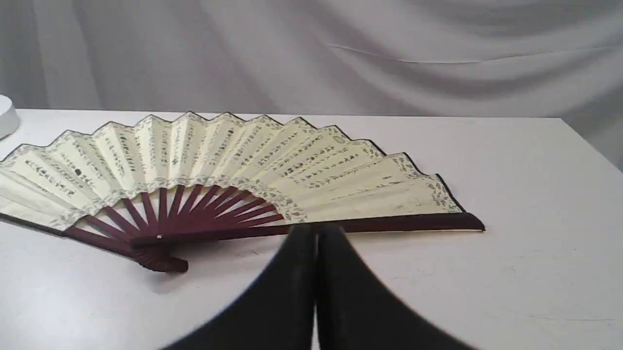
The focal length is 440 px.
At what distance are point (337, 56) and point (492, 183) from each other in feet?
3.081

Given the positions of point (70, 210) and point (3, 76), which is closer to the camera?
point (70, 210)

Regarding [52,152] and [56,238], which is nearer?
[56,238]

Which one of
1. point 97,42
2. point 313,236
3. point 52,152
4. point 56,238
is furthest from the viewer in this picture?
point 97,42

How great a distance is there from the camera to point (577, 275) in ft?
1.264

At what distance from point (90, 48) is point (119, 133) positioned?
0.916 m

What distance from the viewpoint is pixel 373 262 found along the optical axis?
1.304 feet

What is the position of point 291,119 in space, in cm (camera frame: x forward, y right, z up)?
(65.6, -3.7, 4.3)

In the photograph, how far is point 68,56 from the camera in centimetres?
136.7

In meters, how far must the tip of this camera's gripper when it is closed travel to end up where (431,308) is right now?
0.270

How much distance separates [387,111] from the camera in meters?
1.468

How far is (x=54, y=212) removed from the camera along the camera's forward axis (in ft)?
1.489

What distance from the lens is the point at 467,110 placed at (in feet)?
4.822

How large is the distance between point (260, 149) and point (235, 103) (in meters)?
0.917

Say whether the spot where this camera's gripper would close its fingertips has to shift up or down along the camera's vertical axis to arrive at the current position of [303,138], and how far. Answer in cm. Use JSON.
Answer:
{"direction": "up", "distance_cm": 4.2}

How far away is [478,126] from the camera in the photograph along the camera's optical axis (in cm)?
63.9

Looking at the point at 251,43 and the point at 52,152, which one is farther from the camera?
the point at 251,43

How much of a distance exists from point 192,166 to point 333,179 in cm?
16.9

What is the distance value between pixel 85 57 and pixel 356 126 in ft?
3.573

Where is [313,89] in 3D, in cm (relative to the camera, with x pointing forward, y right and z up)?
(143.0, -1.0, 19.0)

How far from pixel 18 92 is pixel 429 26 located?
4.244 feet

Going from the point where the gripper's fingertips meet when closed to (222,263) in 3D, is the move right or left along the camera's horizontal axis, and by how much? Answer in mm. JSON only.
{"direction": "left", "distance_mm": 84}

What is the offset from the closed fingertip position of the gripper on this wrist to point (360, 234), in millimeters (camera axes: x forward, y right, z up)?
(310, 43, -54)

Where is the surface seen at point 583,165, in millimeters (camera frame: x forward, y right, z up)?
(548, 329, -21)

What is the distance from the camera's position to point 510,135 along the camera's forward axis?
0.615 m

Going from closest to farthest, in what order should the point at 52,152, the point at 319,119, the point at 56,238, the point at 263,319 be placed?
1. the point at 263,319
2. the point at 56,238
3. the point at 52,152
4. the point at 319,119

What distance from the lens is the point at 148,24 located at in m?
1.323
